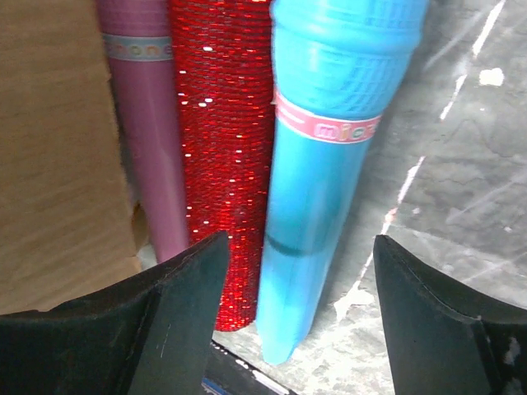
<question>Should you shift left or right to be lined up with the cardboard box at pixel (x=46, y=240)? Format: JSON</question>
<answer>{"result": "left"}</answer>
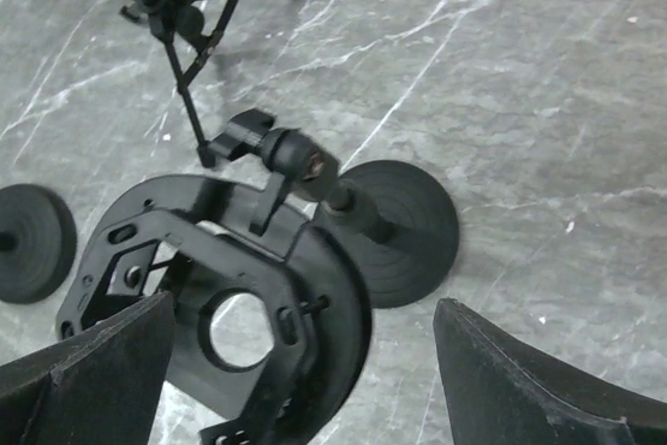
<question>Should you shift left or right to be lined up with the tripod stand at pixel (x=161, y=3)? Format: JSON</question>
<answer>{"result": "left"}</answer>
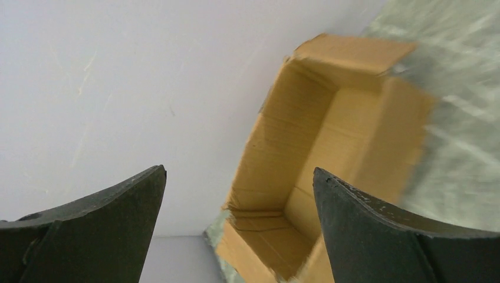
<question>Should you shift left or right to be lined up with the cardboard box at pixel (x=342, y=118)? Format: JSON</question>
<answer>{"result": "right"}</answer>
